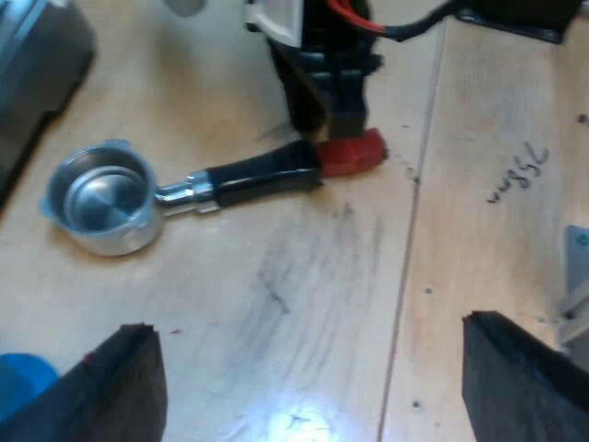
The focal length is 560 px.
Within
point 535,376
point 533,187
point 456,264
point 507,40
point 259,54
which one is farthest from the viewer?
point 507,40

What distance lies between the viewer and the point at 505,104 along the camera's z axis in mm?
429

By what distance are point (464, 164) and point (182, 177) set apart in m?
0.20

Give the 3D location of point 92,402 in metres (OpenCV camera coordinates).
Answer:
(-0.032, 0.025, 0.085)

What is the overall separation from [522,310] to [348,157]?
143 millimetres

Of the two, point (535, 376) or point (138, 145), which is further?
point (138, 145)

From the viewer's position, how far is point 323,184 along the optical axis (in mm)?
371

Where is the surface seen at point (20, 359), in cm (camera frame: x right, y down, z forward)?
(-14.4, 6.4, 28.9)

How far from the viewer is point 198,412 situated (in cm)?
29.9

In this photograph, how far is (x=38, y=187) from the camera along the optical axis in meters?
0.36

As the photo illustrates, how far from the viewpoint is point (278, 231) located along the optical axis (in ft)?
1.17

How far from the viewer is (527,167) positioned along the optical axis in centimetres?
40.1

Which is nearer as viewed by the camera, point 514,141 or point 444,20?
point 514,141

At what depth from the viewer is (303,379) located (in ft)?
1.02

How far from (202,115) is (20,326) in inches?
7.10

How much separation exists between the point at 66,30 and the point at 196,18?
4.35 inches

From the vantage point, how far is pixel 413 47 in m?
0.45

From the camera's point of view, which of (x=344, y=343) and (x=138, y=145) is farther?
(x=138, y=145)

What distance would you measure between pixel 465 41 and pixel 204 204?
0.866 ft

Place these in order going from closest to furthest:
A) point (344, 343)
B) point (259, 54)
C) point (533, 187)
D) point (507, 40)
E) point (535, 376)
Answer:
point (535, 376) < point (344, 343) < point (533, 187) < point (259, 54) < point (507, 40)

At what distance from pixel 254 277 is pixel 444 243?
0.413 feet

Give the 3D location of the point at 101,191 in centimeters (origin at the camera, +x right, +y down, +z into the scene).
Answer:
(-12.0, -2.7, 33.6)

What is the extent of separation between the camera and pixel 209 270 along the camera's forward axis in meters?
0.34
